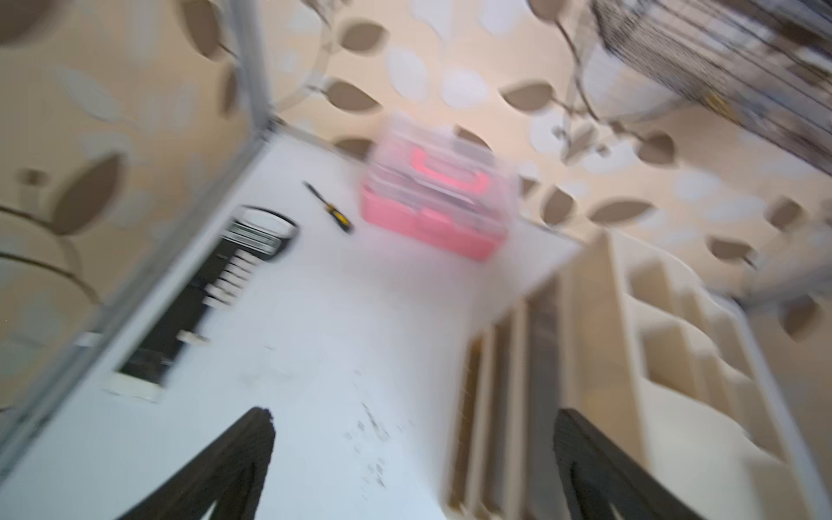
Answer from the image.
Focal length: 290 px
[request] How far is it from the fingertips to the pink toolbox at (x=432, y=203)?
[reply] Distance is 40.0cm.
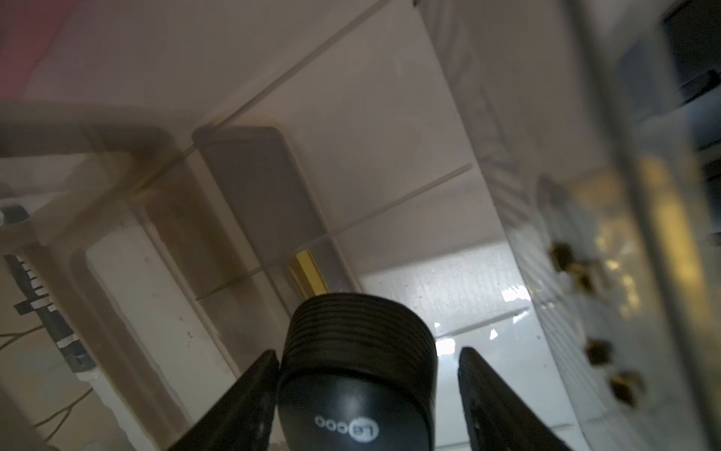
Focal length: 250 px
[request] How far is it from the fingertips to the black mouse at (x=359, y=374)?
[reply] Distance is 2.5cm.
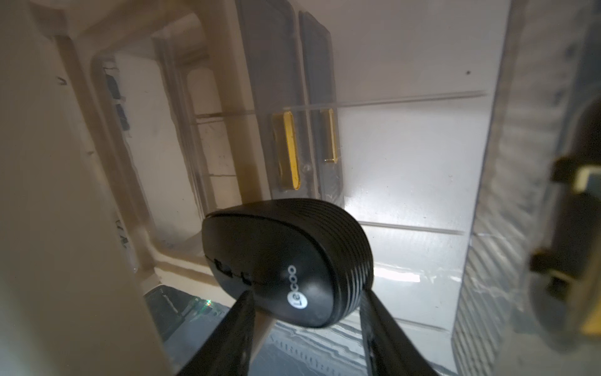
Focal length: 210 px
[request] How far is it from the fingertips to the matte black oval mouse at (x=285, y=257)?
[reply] Distance is 2.3cm.
